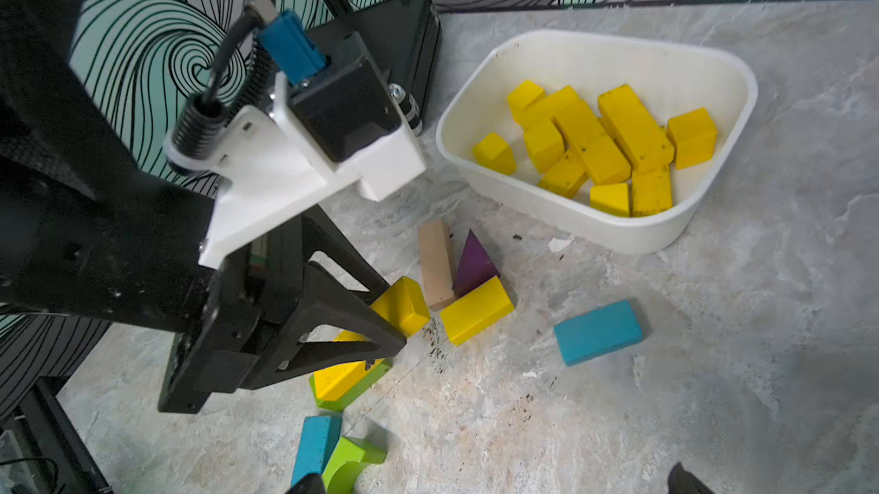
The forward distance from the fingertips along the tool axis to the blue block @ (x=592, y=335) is 6.6 inches.
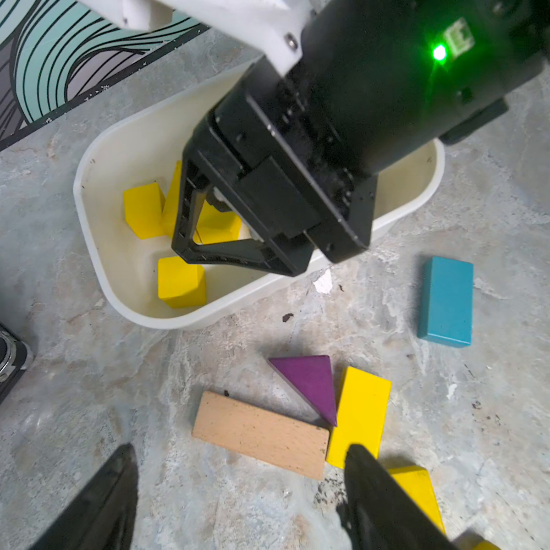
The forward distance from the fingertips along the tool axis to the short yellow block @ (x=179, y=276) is 5.7 inches.
